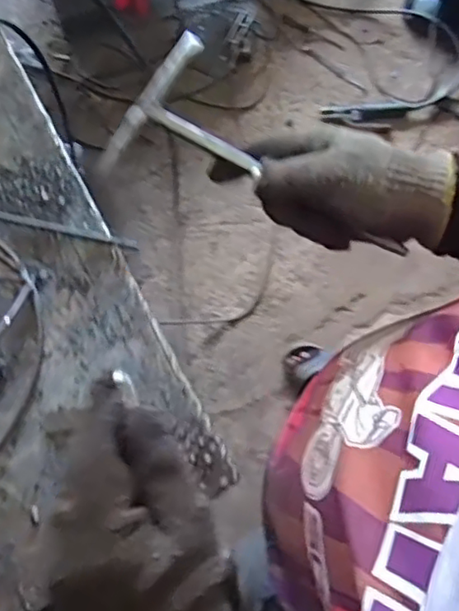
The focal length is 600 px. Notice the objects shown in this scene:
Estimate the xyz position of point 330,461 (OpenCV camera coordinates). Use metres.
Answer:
(0.055, 0.082, 0.358)

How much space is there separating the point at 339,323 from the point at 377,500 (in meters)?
1.092

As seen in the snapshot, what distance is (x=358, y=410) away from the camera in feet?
1.171

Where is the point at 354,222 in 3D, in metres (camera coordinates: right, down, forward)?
(0.085, -0.058, 0.413)

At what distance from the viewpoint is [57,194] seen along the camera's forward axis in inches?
19.34

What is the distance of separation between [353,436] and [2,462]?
0.797ft

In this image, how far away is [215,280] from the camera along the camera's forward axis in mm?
1415

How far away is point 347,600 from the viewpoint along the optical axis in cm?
33.5

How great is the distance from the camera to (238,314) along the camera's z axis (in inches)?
54.58

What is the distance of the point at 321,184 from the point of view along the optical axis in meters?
0.386

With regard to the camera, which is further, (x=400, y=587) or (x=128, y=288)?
(x=128, y=288)

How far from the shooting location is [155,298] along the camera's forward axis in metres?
1.369

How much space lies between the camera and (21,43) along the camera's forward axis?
1.540 metres

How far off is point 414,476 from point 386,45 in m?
1.591

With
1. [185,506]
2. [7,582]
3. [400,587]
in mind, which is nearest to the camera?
[400,587]

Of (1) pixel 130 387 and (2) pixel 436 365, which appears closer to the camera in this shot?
(2) pixel 436 365

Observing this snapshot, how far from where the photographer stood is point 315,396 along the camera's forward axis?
42.1 cm

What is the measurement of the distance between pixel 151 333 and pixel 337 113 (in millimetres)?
1245

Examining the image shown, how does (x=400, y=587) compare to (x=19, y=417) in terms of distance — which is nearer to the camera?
(x=400, y=587)

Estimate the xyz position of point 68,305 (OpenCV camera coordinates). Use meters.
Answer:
(-0.125, -0.002, 0.470)

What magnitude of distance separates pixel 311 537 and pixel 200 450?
0.104 m

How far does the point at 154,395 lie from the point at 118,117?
1.158 metres

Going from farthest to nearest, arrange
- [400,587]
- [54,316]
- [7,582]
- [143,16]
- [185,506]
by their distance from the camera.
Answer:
1. [143,16]
2. [54,316]
3. [7,582]
4. [185,506]
5. [400,587]
